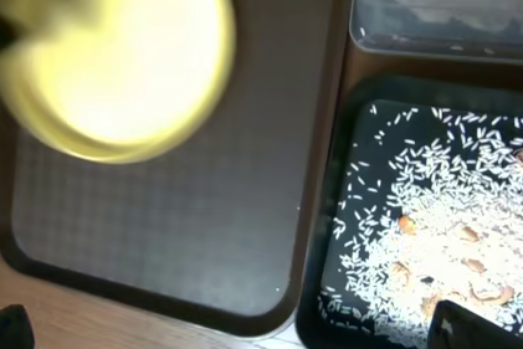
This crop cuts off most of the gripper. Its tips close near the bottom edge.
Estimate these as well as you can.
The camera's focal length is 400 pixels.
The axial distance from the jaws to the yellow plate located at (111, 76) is 10.7 in.
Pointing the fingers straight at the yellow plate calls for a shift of 3.7 in left and 0.7 in up.
